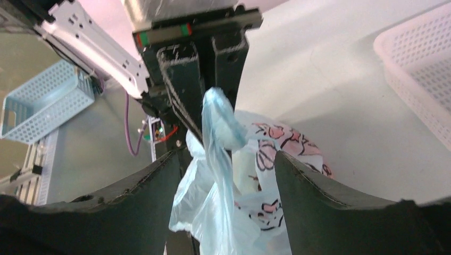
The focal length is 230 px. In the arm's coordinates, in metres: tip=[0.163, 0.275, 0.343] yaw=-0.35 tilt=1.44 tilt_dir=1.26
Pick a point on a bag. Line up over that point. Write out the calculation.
Bag: at (229, 213)
Where the gripper would land: (256, 196)
Gap right in the picture ≈ -0.018 m
Gap up in the picture ≈ -0.023 m
Picture right, in the arm's axes = (cos(yaw), sin(yaw)) = (cos(-0.35), sin(-0.35)) = (0.939, -0.343)
Picture up, in the arm's axes = (-sin(yaw), cos(yaw)) = (0.343, 0.939)
Move = gap right · picture right + gap up · picture up = -0.018 · (0.939, -0.343) + (-0.023) · (0.343, 0.939) = (-0.025, -0.015) m
Goal = tip + move = (0.163, 0.275) + (-0.025, -0.015) = (0.138, 0.260) m
Distance to move = √((-0.025)² + (-0.015)²) = 0.029 m
Lined up before the move (within 0.02 m)? 0.029 ≥ 0.02, so no
